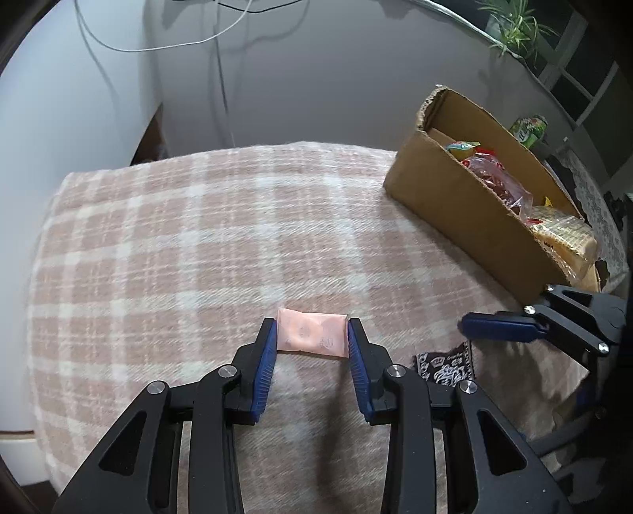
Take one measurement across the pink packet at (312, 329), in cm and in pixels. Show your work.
Real size ≈ 2.1 cm
Opposite edges: (310, 352), (315, 313)
Size in pixels = √((315 − 310)² + (352 − 313)²) = 39 px
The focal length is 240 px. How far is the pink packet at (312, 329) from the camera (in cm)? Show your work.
Depth = focal length × real size ÷ size in pixels = 240 × 2.1 ÷ 39 = 12.9 cm
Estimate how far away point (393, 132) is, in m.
0.613
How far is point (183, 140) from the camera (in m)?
0.518
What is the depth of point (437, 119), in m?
0.221
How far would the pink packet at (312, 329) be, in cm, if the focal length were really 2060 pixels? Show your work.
Depth = focal length × real size ÷ size in pixels = 2060 × 2.1 ÷ 39 = 110.9 cm
